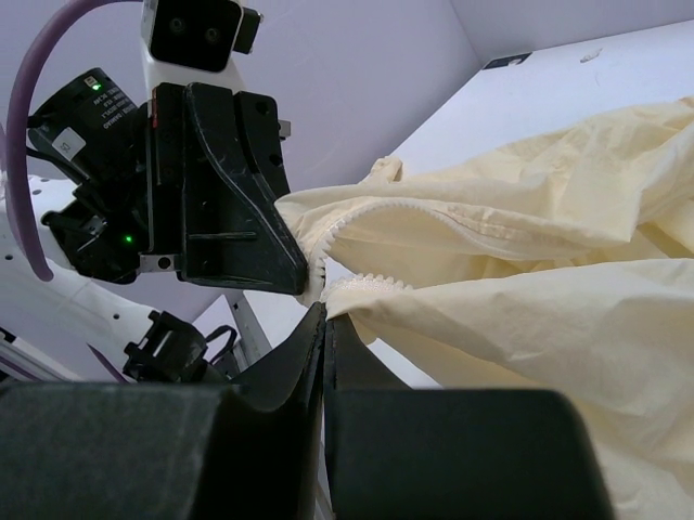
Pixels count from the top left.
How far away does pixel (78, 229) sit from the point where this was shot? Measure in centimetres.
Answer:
31.4 cm, roughly.
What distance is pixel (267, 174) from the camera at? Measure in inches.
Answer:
8.3 in from the camera.
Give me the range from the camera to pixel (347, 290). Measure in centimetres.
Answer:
Pixel (347, 290) sits about 14.4 cm away.
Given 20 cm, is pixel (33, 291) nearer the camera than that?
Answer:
Nope.
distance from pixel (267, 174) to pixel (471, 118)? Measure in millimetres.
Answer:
Roughly 626 mm.
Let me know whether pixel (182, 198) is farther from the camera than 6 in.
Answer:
Yep.
